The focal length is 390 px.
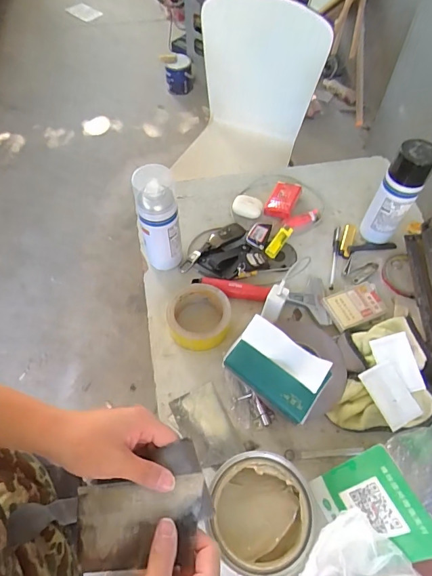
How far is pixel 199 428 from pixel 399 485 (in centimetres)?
27.3

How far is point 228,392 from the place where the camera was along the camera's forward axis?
2.002 feet

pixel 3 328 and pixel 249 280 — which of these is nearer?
pixel 249 280

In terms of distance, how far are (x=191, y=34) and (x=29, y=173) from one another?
1324 mm

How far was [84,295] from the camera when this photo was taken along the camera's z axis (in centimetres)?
150.7

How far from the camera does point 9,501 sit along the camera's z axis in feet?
1.35

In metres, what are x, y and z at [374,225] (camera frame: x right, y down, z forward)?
(0.296, -0.116, 0.729)

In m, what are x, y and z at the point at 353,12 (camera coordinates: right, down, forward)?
(0.665, -1.335, 1.898)

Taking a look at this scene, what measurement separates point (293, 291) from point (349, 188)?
0.29m

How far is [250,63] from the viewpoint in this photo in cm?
129.8

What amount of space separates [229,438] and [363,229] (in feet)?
1.55

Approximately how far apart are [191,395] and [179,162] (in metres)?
1.01

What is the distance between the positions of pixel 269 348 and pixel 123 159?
1.47 metres

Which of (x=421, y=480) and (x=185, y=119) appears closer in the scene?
(x=421, y=480)

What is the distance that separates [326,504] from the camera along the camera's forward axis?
0.52 m

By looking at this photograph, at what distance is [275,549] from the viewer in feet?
1.53

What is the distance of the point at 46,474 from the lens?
0.51 m

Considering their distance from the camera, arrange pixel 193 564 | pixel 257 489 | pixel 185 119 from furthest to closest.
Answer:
pixel 185 119 > pixel 257 489 > pixel 193 564

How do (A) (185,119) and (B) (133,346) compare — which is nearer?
(B) (133,346)

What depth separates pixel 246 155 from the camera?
1.34 metres

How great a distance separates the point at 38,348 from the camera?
4.560 feet

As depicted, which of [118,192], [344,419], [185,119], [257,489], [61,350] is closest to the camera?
[257,489]

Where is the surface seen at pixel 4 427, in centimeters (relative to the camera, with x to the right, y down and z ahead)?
(-19.2, 12.6, 35.5)
